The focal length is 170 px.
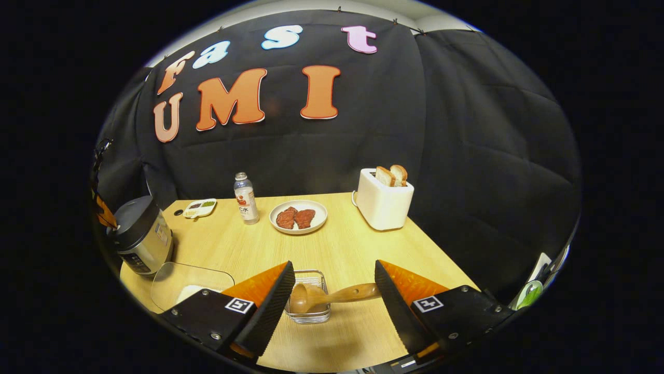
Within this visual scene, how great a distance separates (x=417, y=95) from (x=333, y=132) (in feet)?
1.718

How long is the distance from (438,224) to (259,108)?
109.4 centimetres

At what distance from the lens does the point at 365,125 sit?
2.324 feet

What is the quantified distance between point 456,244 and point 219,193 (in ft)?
4.176

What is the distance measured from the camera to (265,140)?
0.670 meters

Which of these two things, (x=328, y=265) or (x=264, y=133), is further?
(x=264, y=133)

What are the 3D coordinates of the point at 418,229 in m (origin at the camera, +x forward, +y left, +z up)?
(0.508, -0.294, -0.152)

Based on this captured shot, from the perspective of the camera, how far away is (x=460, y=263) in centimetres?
59.6

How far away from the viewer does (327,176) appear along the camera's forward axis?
0.794m

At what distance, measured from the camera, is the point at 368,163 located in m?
0.794

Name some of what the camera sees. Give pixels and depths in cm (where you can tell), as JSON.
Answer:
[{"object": "wire chopstick holder", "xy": [309, 311]}, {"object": "rice cooker", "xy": [140, 234]}, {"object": "wooden spoon", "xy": [332, 296]}, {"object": "glass container", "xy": [189, 283]}, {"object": "wooden table", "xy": [353, 244], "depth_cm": 46.0}, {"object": "bottle", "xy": [246, 198], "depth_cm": 49.6}]

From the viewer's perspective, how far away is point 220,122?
1.916 ft

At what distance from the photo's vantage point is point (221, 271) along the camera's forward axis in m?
0.314

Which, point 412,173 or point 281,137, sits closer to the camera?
point 281,137

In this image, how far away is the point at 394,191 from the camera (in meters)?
0.449

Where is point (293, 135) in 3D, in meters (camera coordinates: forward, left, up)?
(0.683, 0.173, 0.275)

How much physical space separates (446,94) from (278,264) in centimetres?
103.7
